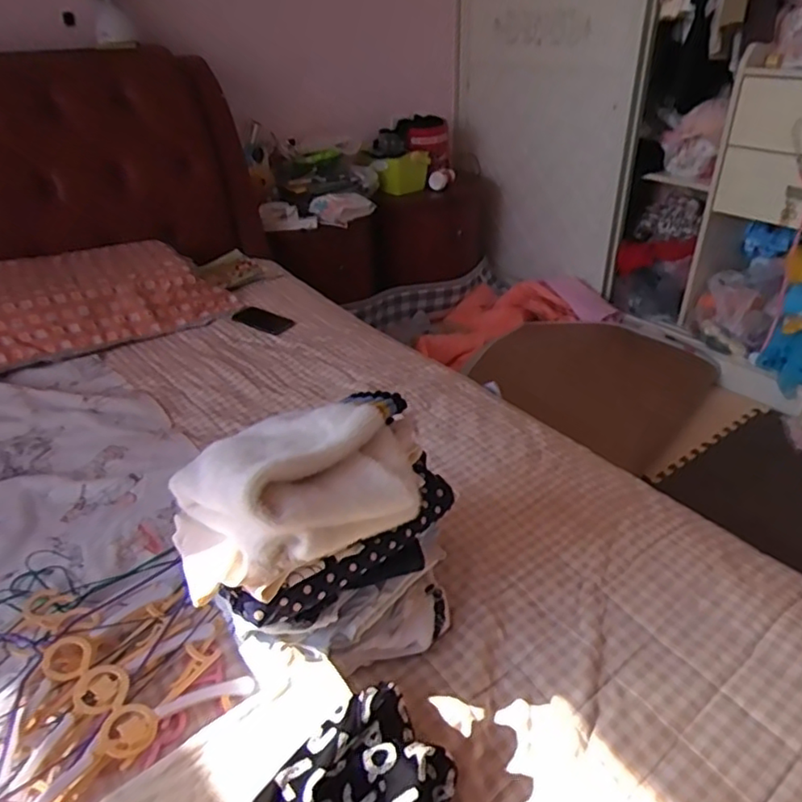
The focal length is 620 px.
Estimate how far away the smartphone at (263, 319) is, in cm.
158.6
